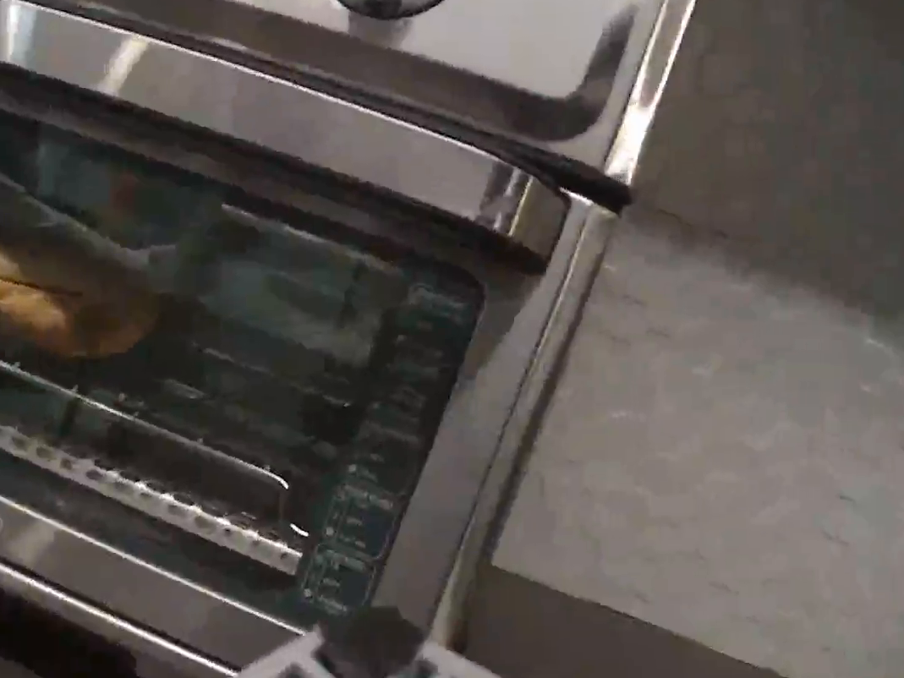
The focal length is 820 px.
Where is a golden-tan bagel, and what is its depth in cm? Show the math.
Pixel: (49, 298)
Edge pixels: (16, 339), (45, 244)
Size in pixels = √((45 − 16)² + (339 − 244)²) = 99 px
Physical size ≈ 3.6 cm
Depth = focal length × physical size / size in pixels = 820 × 3.6 / 99 = 29.8 cm
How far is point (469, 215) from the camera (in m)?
0.225
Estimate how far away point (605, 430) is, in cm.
63.0
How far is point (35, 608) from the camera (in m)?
0.290
